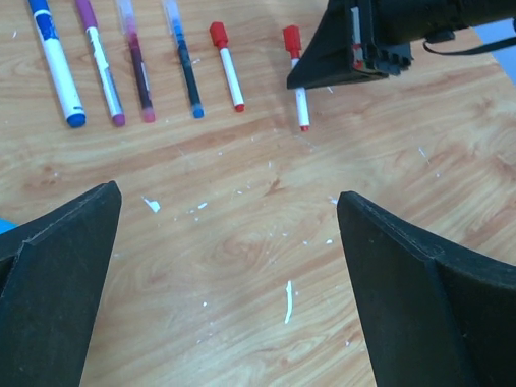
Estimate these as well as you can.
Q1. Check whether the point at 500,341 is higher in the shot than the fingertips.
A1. no

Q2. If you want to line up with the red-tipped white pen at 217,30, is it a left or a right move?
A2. left

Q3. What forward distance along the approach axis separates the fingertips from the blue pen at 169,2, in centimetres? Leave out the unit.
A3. 30.2

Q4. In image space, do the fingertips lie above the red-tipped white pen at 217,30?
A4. no

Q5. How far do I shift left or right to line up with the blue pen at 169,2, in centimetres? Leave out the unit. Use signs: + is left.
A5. +6.9

